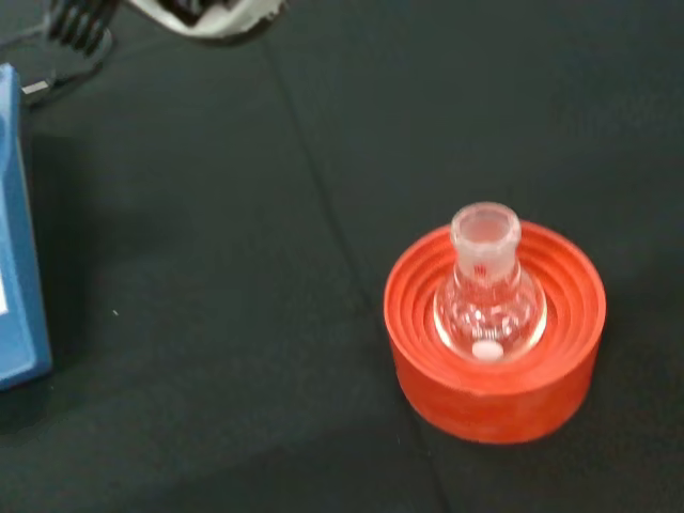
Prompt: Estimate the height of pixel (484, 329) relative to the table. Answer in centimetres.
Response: 4.9

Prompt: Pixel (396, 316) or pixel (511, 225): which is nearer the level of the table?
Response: pixel (396, 316)

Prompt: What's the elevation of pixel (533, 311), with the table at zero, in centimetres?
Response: 4.8

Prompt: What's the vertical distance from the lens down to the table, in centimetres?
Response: 28.6

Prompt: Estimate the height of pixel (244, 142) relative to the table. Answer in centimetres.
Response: 0.0

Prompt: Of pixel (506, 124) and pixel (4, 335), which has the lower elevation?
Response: pixel (506, 124)

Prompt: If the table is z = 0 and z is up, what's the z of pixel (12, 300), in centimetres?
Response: 3.7

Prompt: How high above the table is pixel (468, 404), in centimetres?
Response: 3.7

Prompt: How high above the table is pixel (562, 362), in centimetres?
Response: 4.6

